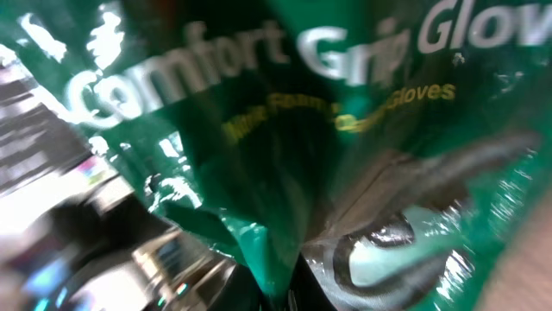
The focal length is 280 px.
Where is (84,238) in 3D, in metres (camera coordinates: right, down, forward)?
(-0.189, 0.084, 0.277)

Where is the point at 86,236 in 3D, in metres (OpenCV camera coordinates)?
(-0.188, 0.082, 0.279)

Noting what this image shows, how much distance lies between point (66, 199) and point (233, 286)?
1.041 ft

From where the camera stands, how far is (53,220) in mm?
277

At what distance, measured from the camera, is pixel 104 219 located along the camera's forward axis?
299 mm

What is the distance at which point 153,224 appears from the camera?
12.86 inches

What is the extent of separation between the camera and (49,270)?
0.270 m

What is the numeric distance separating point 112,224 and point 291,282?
30.0cm

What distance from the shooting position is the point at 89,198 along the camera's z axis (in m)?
0.308

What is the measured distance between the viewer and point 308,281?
66 mm

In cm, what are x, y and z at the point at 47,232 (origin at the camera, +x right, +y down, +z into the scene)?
(-22.4, 7.7, 27.3)

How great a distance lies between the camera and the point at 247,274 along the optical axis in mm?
68

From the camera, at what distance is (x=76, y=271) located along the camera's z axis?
0.271 meters

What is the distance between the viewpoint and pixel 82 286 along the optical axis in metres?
0.271
